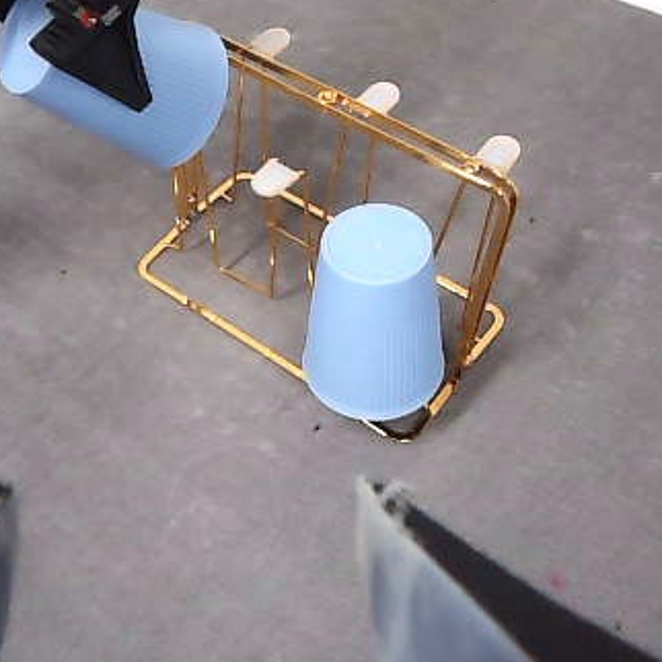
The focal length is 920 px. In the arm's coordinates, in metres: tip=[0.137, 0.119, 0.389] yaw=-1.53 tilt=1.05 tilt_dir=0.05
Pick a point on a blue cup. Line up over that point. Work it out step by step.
Blue cup: pixel (373, 360)
Where the gripper would land: below the image
Error right in the image: about 0.087 m
Error up in the image: about 0.227 m
Image right, in the arm's axes = (cos(yaw), sin(yaw)) = (cos(-1.53), sin(-1.53)) = (0.041, -0.999)
Image up, in the arm's axes = (-sin(yaw), cos(yaw)) = (0.999, 0.041)
Move = error right * image right + error up * image up = 0.087 * (0.041, -0.999) + 0.227 * (0.999, 0.041) = (0.230, -0.078) m
Target = tip + move = (0.137, 0.119) + (0.230, -0.078) = (0.367, 0.041) m
Length of the move = sqrt(0.230^2 + (-0.078)^2) = 0.243 m
Lined up to begin with (within 0.02 m)? 0.243 >= 0.02, so no
